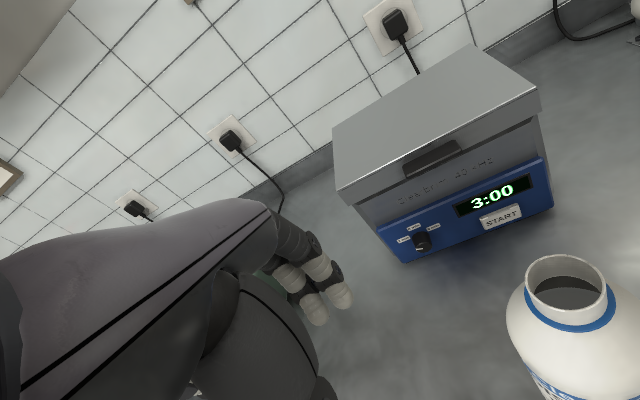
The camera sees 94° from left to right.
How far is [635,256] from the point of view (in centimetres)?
29.0

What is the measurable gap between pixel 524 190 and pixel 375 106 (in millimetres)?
220

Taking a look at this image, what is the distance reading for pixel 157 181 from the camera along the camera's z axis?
775 millimetres

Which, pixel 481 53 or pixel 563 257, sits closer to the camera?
pixel 563 257

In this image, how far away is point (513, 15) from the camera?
53.2 cm

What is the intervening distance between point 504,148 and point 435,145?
7.5 cm

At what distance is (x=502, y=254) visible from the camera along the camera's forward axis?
365mm

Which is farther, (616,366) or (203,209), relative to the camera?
(616,366)

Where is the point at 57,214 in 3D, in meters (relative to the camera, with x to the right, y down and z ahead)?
(-0.753, 0.042, 0.852)

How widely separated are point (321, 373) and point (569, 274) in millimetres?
334

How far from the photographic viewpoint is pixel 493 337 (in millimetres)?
315

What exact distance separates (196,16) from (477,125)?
20.25 inches

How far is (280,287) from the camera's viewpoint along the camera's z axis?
51.4 cm

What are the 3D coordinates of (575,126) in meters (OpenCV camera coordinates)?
(0.361, -0.104, 0.419)

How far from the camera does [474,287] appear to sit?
359mm

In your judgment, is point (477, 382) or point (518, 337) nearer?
point (518, 337)

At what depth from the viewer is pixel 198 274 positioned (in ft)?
0.216

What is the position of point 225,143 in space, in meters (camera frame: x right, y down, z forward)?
(-0.213, -0.127, 0.669)

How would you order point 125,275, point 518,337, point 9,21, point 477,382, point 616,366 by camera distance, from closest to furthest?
point 125,275
point 616,366
point 518,337
point 477,382
point 9,21

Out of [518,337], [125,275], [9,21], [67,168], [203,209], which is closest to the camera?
[125,275]

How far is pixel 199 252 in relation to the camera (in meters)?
0.071

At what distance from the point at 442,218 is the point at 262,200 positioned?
1.766ft

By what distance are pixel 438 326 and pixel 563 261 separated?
0.742ft
